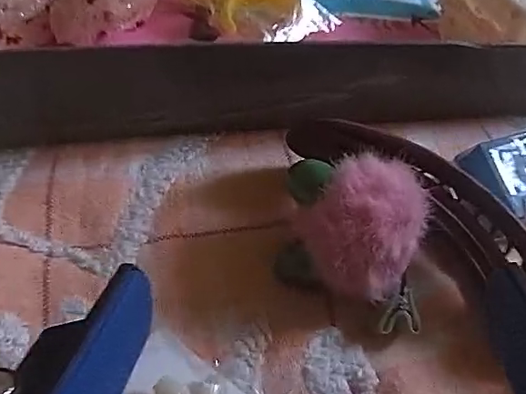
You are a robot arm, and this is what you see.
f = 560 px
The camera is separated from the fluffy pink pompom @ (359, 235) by 13.6cm.
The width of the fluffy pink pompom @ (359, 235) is 3.0cm.
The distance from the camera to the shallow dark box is 15.8cm.
